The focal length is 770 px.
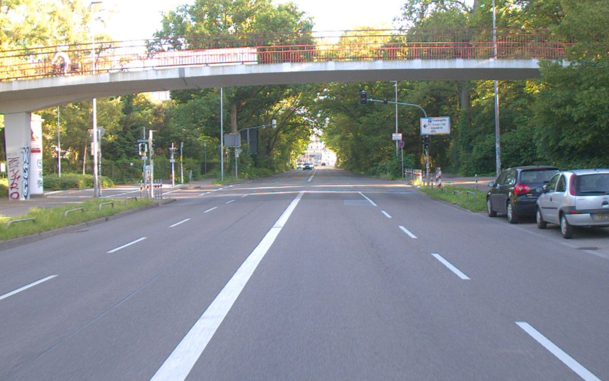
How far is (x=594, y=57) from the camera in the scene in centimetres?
2993

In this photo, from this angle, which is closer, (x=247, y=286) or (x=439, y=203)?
(x=247, y=286)

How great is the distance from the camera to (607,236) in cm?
1630

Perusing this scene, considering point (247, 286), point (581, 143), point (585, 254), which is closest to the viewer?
point (247, 286)

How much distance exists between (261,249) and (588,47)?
53.4ft

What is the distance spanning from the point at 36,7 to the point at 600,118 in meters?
62.8

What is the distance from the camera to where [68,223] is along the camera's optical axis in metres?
22.4

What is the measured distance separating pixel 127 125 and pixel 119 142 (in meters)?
1.83

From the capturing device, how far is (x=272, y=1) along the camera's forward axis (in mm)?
78271

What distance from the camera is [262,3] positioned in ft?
250

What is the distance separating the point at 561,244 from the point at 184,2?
65.6 meters

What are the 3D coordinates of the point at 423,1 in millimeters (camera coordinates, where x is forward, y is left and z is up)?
(69042, -10828, 16458)

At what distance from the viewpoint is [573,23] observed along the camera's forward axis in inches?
1008

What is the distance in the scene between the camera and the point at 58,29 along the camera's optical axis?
6732cm

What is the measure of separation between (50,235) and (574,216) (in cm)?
1316

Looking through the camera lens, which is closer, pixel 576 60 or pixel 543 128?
pixel 576 60

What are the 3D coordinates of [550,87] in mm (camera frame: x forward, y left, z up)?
(27699, -9026, 3621)

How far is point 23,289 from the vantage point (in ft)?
34.6

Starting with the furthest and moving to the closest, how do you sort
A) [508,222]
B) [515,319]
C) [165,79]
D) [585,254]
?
[165,79] → [508,222] → [585,254] → [515,319]

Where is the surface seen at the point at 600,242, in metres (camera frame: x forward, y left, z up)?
(15.25, -5.97, -1.01)

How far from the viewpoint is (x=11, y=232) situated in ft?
60.8

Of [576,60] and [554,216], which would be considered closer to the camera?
[554,216]

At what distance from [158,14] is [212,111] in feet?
36.1
